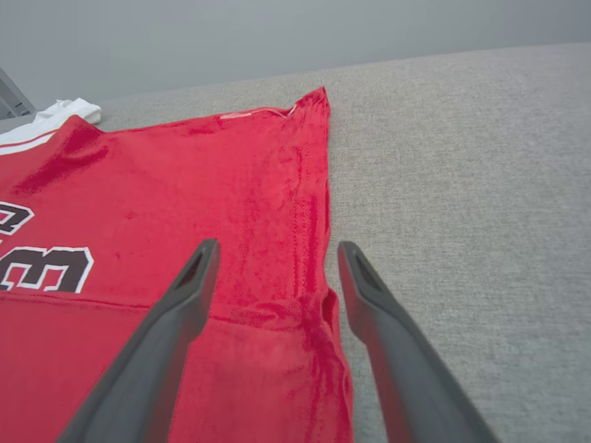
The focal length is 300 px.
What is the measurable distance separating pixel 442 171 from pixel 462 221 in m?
0.039

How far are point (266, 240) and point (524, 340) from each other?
0.122 m

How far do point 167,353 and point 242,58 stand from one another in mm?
549

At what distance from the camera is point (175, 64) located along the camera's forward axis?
53.5cm

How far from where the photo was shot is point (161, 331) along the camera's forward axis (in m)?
0.068

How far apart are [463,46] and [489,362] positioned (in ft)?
1.652

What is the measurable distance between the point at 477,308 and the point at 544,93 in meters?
0.194

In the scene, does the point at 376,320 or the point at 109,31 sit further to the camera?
the point at 109,31

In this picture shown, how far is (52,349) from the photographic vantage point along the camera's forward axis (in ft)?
0.478

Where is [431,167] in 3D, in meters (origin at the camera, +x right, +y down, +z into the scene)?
(0.083, -0.033, 0.194)

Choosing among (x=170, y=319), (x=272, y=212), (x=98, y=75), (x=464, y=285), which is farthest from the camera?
(x=98, y=75)

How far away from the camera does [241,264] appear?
0.162 meters

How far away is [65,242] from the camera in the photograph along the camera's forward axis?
18.9 cm

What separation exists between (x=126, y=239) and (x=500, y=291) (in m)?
0.204

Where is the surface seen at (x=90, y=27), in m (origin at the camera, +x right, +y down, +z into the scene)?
(-0.363, -0.347, 0.492)

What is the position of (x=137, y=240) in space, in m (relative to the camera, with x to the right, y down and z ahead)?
(-0.099, 0.012, 0.182)

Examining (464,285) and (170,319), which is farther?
(464,285)

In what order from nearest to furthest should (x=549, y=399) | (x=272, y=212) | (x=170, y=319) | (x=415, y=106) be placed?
(x=170, y=319) → (x=549, y=399) → (x=272, y=212) → (x=415, y=106)

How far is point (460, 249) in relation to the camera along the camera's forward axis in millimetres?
156

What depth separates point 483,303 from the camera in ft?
0.458

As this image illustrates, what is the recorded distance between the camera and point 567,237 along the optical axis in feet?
0.506

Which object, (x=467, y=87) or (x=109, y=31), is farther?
(x=109, y=31)

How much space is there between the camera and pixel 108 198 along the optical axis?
0.211m
